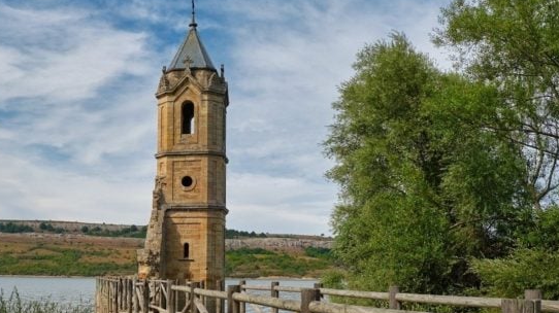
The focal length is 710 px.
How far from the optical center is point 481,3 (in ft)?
64.9

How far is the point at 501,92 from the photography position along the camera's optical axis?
18821 mm

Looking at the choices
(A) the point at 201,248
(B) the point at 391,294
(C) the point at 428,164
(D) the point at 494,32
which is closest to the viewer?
(B) the point at 391,294

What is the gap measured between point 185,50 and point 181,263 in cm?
1010

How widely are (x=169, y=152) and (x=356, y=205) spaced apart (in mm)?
10805

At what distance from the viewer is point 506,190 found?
63.6 ft

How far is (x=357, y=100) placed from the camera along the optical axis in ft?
82.5

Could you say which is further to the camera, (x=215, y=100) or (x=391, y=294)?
(x=215, y=100)

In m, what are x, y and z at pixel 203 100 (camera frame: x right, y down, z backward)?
(-3.47, -2.57, -32.33)

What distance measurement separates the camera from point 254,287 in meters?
15.8

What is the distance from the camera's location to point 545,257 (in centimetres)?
1629

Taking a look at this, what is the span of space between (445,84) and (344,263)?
7.47 m

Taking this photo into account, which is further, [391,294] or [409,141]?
[409,141]

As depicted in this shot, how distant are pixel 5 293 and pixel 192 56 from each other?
107 ft

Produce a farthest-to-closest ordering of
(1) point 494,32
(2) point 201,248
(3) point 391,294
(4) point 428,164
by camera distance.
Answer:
(2) point 201,248 → (4) point 428,164 → (1) point 494,32 → (3) point 391,294

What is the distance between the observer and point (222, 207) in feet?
106

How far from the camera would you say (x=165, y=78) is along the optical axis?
33.2 m

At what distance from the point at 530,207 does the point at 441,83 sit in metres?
4.92

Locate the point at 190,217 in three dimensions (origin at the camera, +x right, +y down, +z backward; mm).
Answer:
(-4015, 2761, -31786)

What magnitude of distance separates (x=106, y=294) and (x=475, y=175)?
20378 mm

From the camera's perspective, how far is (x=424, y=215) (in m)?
20.2

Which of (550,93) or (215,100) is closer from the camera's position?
(550,93)

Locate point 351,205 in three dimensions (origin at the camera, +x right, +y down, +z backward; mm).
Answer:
(2558, 1751, -25434)
